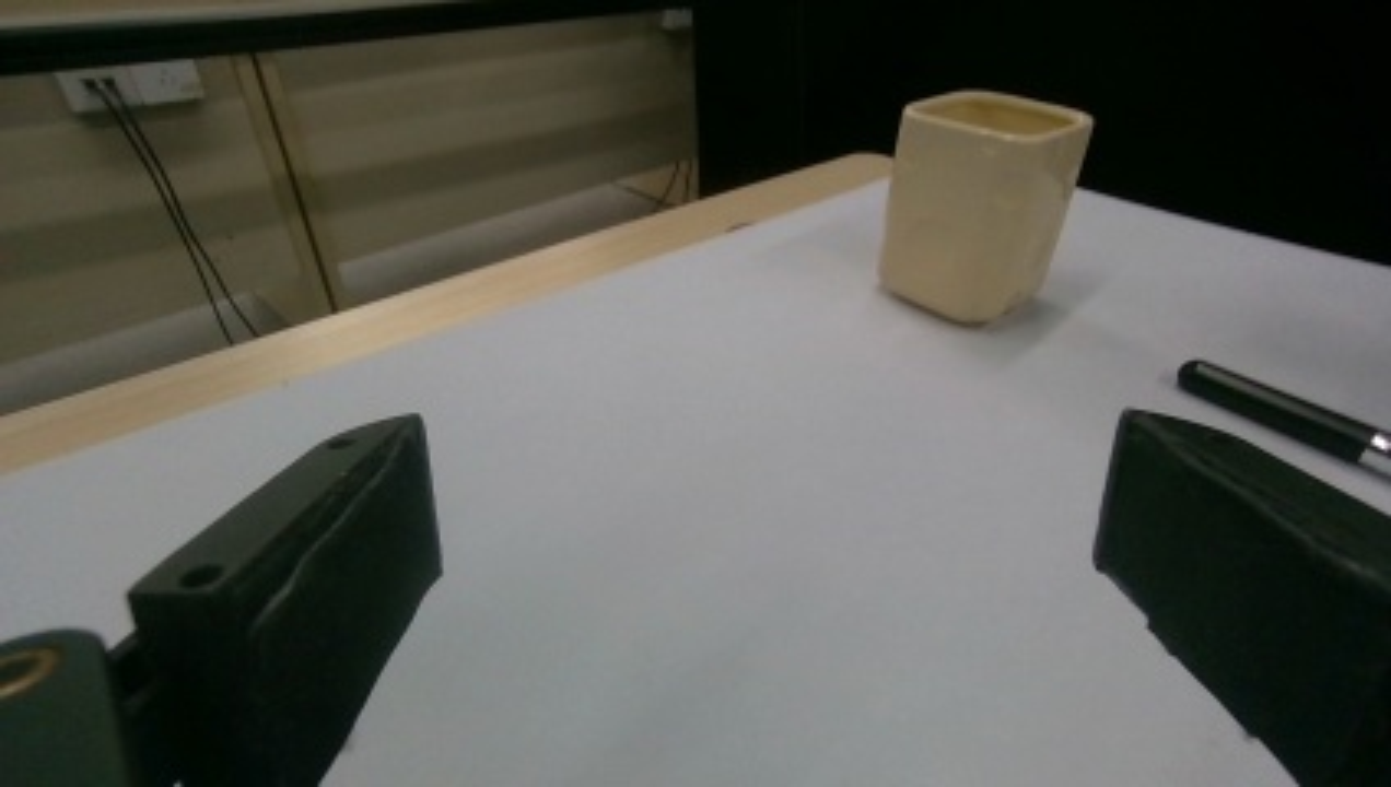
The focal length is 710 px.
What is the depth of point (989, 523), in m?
0.284
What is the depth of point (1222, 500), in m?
0.073
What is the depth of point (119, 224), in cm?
113.6
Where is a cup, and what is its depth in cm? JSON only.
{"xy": [992, 145], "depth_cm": 35.0}
